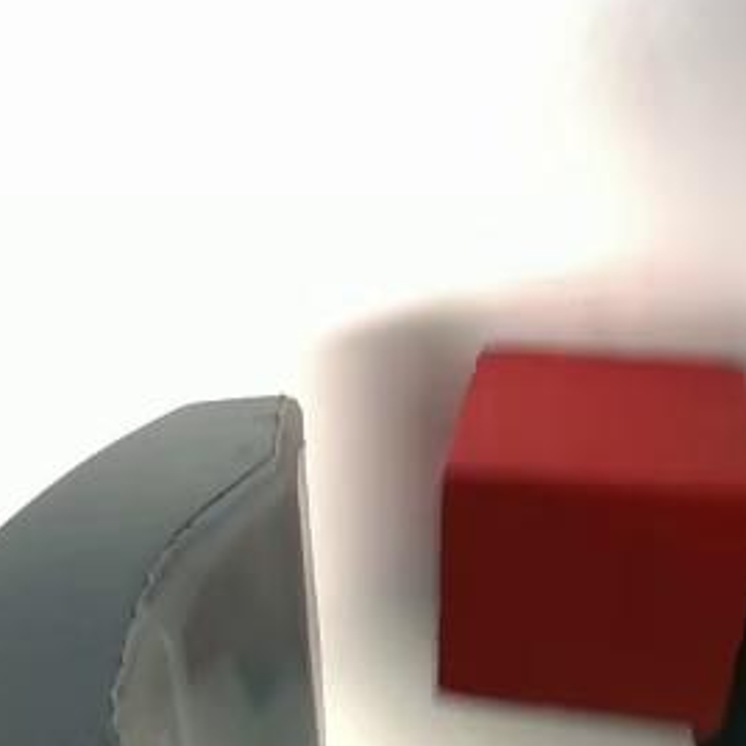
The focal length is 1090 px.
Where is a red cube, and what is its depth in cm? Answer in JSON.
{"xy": [605, 494], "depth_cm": 13.4}
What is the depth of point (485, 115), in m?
0.155
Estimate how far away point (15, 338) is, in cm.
19.7
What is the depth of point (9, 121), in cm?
17.5
